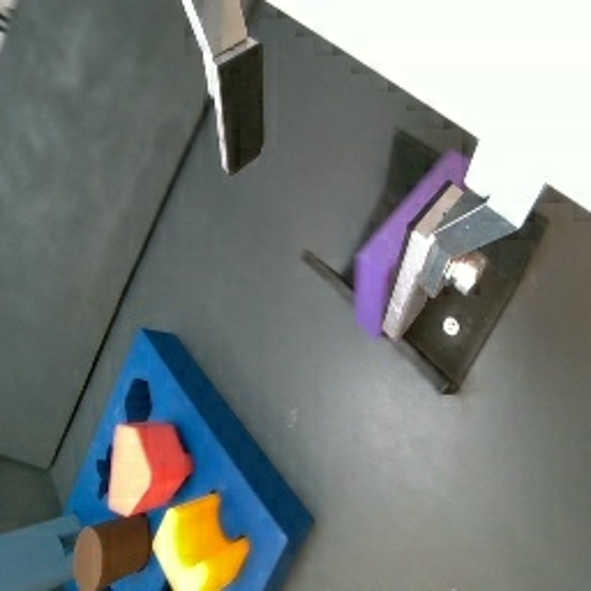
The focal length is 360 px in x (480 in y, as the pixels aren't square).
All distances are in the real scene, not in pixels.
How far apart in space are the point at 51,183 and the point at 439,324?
448 millimetres

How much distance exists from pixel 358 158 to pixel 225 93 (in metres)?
0.216

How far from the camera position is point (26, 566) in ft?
1.102

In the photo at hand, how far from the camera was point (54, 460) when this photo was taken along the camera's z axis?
20.43 inches

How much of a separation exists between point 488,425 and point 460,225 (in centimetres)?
21.2

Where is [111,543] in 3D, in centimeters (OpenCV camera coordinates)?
(-15.3, 16.0, 31.0)

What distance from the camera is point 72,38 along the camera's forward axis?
40.2 cm

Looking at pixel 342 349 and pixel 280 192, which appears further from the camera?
pixel 280 192

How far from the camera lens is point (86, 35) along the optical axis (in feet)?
1.326

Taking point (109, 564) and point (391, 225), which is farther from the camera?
point (109, 564)

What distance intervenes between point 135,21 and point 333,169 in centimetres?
26.8

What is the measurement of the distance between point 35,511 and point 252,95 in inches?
20.79

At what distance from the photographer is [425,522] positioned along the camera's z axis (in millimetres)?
274

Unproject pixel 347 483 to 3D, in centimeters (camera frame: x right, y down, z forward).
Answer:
(5.0, 11.9, 30.7)

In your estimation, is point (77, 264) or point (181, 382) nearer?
point (181, 382)

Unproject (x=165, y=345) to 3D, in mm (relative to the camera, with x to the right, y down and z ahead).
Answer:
(-135, 39, 396)

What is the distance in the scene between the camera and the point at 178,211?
45.6 centimetres

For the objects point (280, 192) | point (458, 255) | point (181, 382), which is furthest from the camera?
point (280, 192)

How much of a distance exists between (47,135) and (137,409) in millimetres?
265

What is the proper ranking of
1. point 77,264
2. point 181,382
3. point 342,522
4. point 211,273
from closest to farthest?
point 342,522, point 181,382, point 211,273, point 77,264

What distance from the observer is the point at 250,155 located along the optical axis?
6.83 inches

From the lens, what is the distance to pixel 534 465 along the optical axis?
0.245 m

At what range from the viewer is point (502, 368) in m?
0.262
